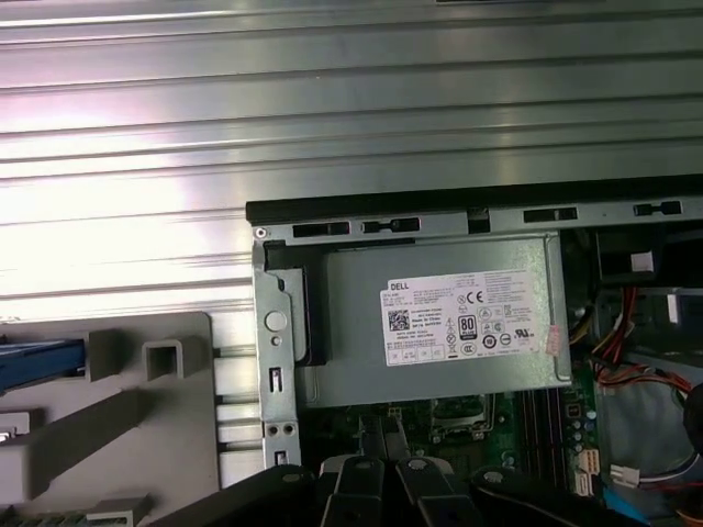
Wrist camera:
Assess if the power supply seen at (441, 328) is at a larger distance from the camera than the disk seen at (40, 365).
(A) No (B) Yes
(A) No
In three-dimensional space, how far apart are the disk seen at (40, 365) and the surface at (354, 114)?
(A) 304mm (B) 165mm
(A) 304mm
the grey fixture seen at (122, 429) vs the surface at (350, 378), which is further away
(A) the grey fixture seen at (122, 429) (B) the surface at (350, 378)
(A) the grey fixture seen at (122, 429)
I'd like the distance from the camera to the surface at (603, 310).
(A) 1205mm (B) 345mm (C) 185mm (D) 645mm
(B) 345mm
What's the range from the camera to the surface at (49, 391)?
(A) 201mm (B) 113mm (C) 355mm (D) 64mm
(C) 355mm
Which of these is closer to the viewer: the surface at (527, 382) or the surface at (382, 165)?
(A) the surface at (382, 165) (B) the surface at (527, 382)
(B) the surface at (527, 382)
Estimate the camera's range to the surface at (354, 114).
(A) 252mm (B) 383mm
(B) 383mm
